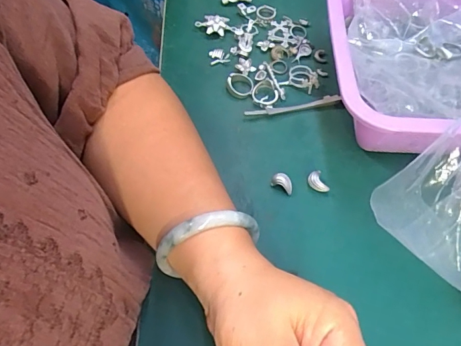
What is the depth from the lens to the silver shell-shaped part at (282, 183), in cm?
33.4
